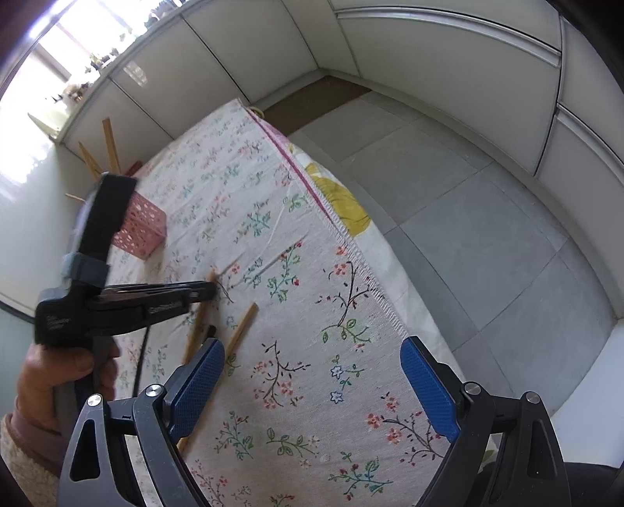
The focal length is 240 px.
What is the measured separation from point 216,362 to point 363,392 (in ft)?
0.322

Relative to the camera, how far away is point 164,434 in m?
0.048

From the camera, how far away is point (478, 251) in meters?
0.432

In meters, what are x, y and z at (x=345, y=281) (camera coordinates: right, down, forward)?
(0.024, 0.005, 0.178)

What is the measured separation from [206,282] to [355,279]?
0.147 metres

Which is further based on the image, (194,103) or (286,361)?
(194,103)

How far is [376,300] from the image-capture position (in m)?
0.162

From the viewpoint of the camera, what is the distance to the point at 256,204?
0.259m

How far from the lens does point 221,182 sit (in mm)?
314

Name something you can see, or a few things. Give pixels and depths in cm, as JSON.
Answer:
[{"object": "holder", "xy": [140, 230], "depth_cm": 29.4}, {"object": "grey tiled floor", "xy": [487, 241], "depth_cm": 42.9}]

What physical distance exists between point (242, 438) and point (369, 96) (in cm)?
109.1

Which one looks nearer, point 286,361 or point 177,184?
point 286,361

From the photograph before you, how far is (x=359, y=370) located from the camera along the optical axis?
0.152m

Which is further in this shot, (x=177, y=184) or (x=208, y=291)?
(x=177, y=184)

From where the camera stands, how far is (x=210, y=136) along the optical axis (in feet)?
1.336

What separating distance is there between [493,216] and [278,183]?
1.638 feet

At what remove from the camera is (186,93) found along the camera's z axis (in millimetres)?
736

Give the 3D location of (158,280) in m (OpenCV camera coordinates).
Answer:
(-0.222, 0.010, 0.294)
